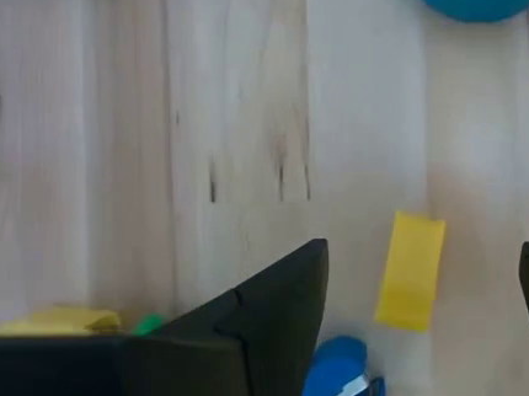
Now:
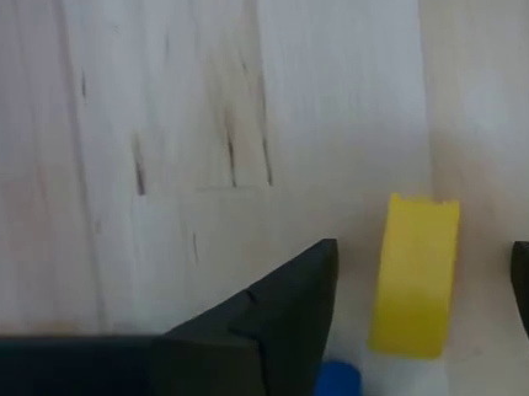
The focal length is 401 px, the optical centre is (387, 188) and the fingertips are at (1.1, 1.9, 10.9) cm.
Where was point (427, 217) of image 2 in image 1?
[422, 230]
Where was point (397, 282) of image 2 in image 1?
[398, 276]
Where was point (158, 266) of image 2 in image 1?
[219, 254]
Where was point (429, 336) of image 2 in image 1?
[419, 315]
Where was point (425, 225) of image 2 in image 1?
[420, 236]
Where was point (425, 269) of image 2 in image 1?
[418, 268]
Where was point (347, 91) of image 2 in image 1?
[368, 135]
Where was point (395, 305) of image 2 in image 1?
[395, 293]
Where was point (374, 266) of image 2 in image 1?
[382, 263]
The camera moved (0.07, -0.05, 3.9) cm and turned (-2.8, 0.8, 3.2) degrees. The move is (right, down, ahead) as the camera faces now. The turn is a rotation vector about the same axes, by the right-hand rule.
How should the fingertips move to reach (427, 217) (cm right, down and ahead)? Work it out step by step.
Same point in image 1: (422, 230)
Lens distortion: small, but the parallax is too slight for a reliable depth
Depth by eye ~ 9.3 cm
Right of the camera = (x - centre x) * depth / focal length = (427 - 387) * 9.3 / 401 = 0.9 cm
Down from the camera = (y - centre y) * depth / focal length = (217 - 188) * 9.3 / 401 = 0.7 cm
From the fingertips = (right, down, depth) - fingertips = (0.9, 0.7, 9.3) - (1.1, 1.9, 10.9) = (-0.2, -1.2, -1.6) cm
Between the fingers? maybe
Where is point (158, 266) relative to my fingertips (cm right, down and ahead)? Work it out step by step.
Same point in image 1: (219, 254)
Lens distortion: small
Corrected for the turn = (219, 254) rotated by (2.8, -0.8, -3.2) degrees = (217, 244)
Shift in x = 217 - 158 = 59 px
Pixels from centre = 217 - 387 = -170 px
Depth = (focal length * move right - pixels from centre * move ahead) / shift = (401 * 0.07 - (-170) * 3.9) / 59 = (28.07 - (-663)) / 59 = 691.07 / 59 = 11.7 cm
Right of the camera = (x - centre x) * depth / focal length = (158 - 387) * 11.7 / 401 = -6.7 cm
Down from the camera = (y - centre y) * depth / focal length = (266 - 188) * 11.7 / 401 = 2.3 cm
From the fingertips = (right, down, depth) - fingertips = (-6.7, 2.3, 11.7) - (1.1, 1.9, 10.9) = (-7.8, 0.4, 0.8) cm
Between the fingers? no
